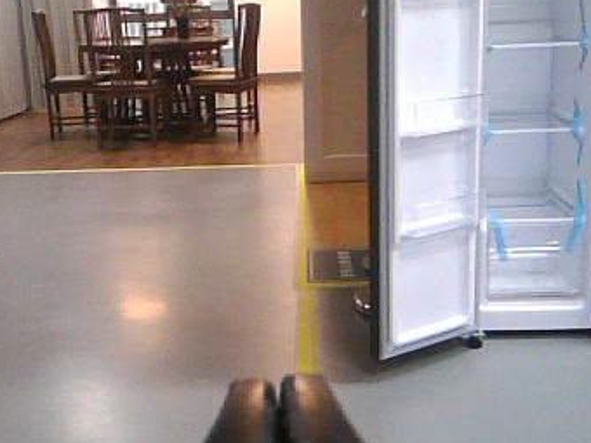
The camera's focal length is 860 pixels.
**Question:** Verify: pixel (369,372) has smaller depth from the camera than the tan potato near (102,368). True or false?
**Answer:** I don't see any tan potato in this image.

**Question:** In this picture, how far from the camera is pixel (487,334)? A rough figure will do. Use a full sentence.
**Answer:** The photo places pixel (487,334) at a depth of 263 centimetres.

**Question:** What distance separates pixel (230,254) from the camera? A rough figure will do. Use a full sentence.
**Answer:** Pixel (230,254) is at a depth of 358 centimetres.

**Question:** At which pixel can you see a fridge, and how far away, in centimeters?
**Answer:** (548,101), 288 centimetres

